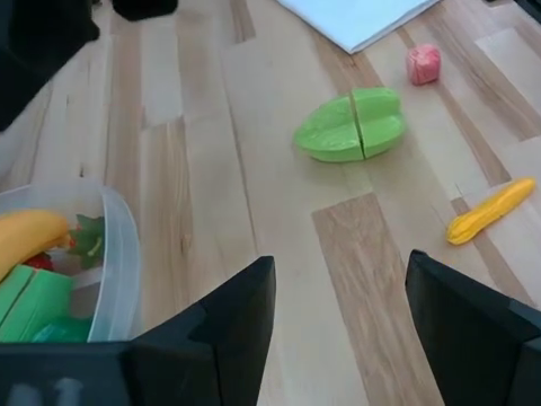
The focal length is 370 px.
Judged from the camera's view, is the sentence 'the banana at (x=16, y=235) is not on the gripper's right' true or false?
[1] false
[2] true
[2] true
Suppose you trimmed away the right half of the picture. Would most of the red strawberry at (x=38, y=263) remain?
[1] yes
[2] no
[1] yes
